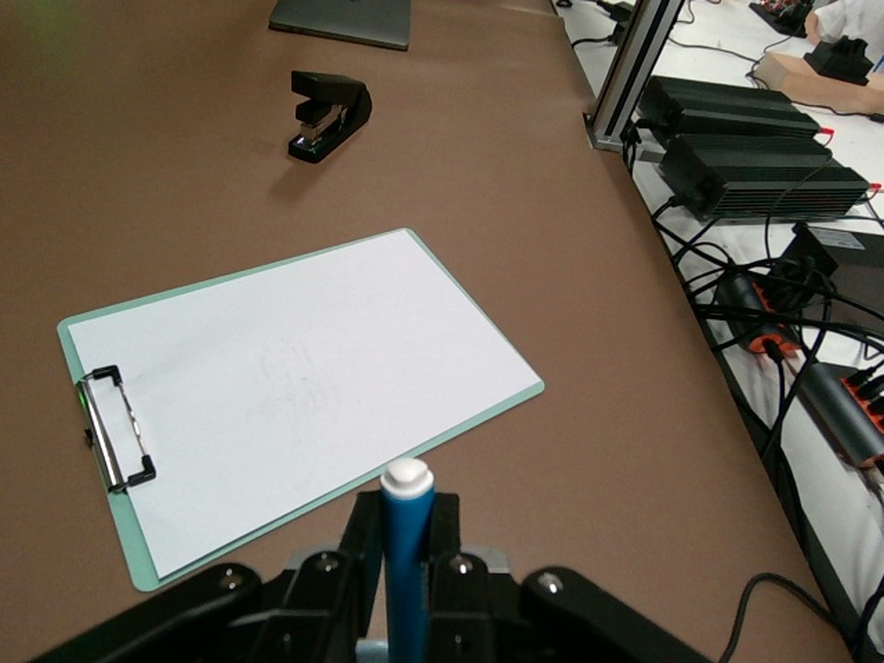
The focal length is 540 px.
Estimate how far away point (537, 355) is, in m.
0.46
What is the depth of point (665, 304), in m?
0.54
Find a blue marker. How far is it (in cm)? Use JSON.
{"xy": [406, 482], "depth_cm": 14.3}
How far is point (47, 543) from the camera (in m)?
0.30
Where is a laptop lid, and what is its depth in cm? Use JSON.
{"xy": [363, 21], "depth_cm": 85.4}
